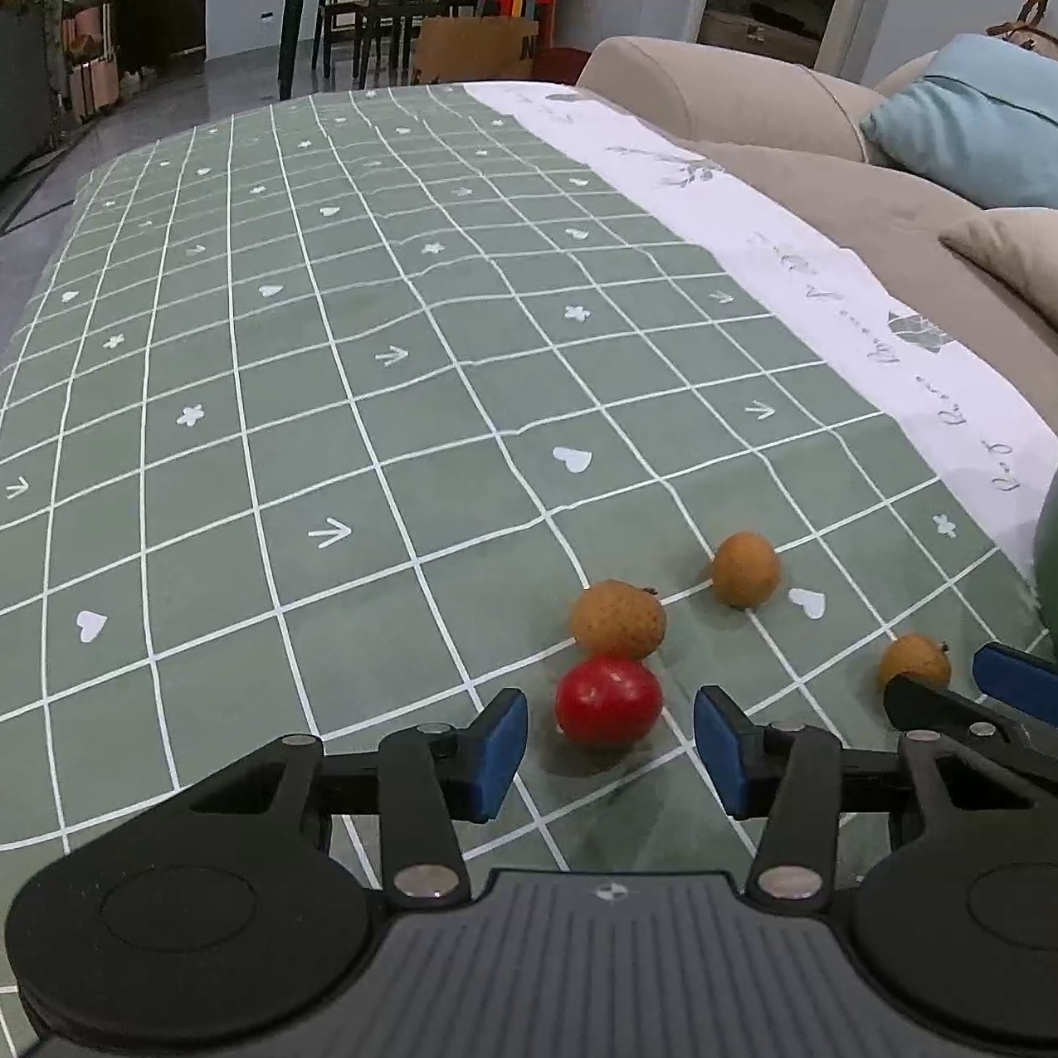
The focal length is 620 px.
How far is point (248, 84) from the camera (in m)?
2.082
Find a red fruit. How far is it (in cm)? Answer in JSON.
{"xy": [608, 702], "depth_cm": 16.0}
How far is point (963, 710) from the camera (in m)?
0.155
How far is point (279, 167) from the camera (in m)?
0.393
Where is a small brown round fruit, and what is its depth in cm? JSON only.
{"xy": [613, 620], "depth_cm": 17.5}
